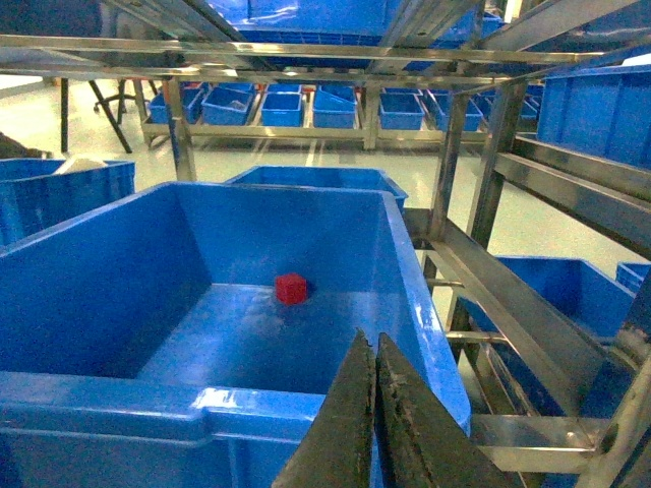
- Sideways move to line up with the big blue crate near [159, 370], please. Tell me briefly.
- Roughly 22 centimeters left.
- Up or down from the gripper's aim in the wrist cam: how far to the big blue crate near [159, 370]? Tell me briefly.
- 28 centimeters down in the wrist view.
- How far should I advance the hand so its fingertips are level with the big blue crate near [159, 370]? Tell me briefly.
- Approximately 25 centimeters.
